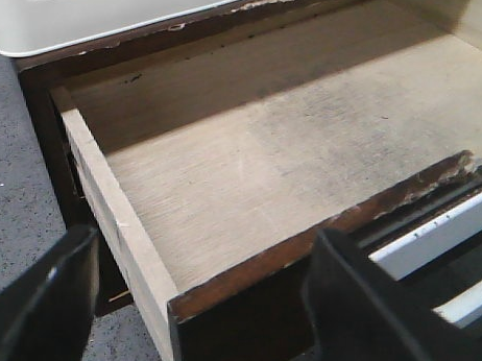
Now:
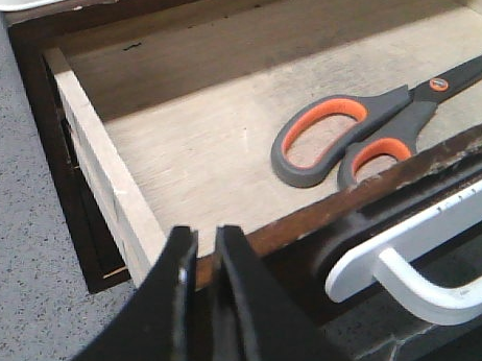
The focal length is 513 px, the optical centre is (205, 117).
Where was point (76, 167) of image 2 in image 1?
[82, 197]
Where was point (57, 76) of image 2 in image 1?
[64, 114]
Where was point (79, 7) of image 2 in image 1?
[84, 52]
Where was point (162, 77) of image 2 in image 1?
[161, 108]
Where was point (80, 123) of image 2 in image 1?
[85, 159]
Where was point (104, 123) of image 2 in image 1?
[107, 156]
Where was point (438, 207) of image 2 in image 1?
[415, 233]
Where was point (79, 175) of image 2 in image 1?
[85, 205]
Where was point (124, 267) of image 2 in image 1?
[127, 291]
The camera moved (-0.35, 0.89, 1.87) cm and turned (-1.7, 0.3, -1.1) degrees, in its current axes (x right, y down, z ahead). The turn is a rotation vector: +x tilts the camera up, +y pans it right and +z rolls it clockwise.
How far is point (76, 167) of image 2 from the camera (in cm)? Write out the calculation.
In image 1: (82, 197)
Lens distortion: small
Without the rotation = (82, 197) rotated by (1.7, -0.3, 1.1) degrees = (78, 179)
Parallax in y = 179 - 167 = 12 px
Pixels from centre = 179 - 117 = 62 px
Depth = (focal length × move down - pixels from centre × move ahead) / parallax = (513 × 0.89 - 62 × 1.87) / 12 = (456.57 - 115.94) / 12 = 340.63 / 12 = 28.4 cm
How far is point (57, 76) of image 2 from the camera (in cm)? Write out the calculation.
In image 1: (64, 114)
Lens distortion: small
Without the rotation = (64, 114) rotated by (1.7, -0.3, 1.1) degrees = (61, 96)
Parallax in y = 96 - 76 = 20 px
Pixels from centre = 96 - 117 = -21 px
Depth = (focal length × move down - pixels from centre × move ahead) / parallax = (513 × 0.89 - (-21) × 1.87) / 20 = (456.57 - (-39.27)) / 20 = 495.84 / 20 = 24.8 cm
